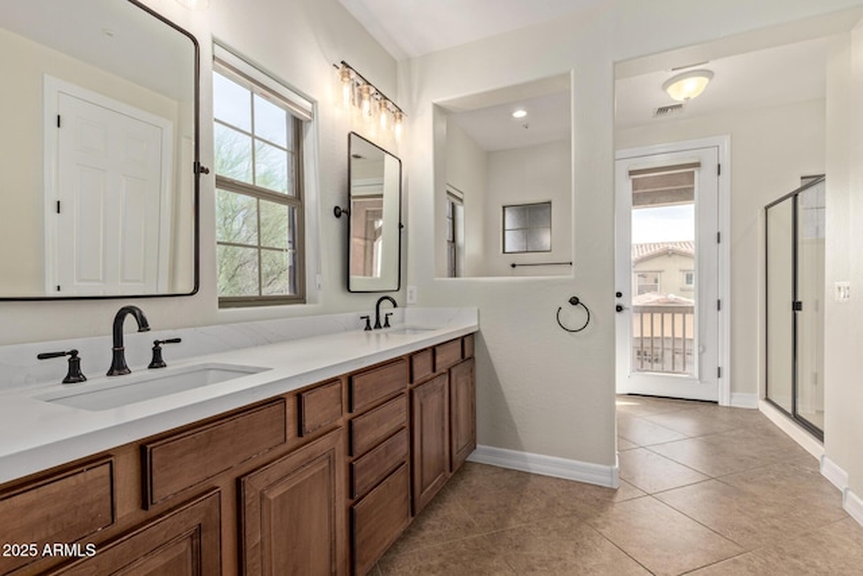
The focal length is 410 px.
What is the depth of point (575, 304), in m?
2.381
